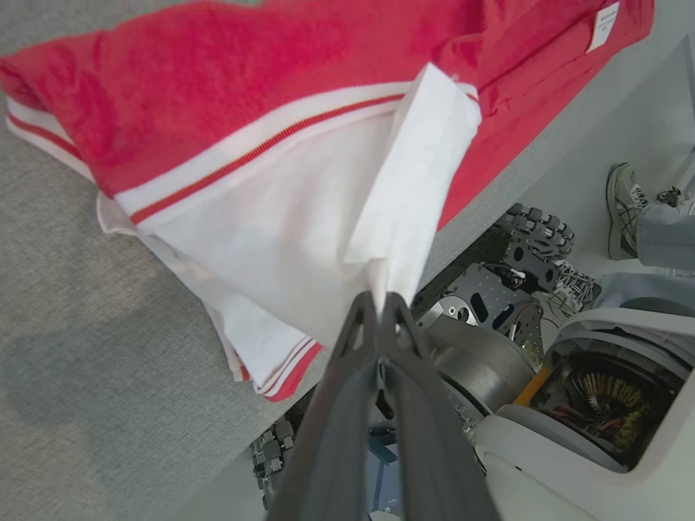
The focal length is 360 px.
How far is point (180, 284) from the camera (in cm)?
16.7
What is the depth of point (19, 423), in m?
0.139
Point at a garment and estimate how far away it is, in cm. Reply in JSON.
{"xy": [218, 107], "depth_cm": 14.8}
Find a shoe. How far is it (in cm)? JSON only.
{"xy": [628, 201], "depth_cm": 98.3}
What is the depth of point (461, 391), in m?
0.453
